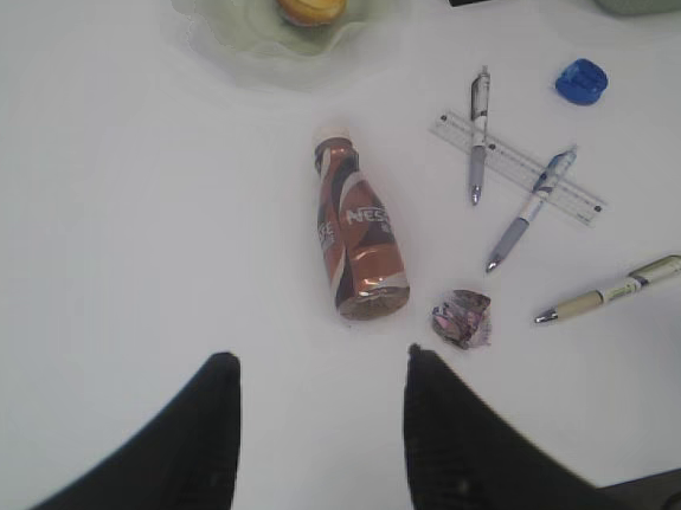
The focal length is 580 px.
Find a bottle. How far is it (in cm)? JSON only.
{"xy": [360, 250], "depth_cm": 42.0}
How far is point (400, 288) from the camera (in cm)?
41.5
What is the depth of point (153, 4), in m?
0.60
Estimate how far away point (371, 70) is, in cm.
56.2
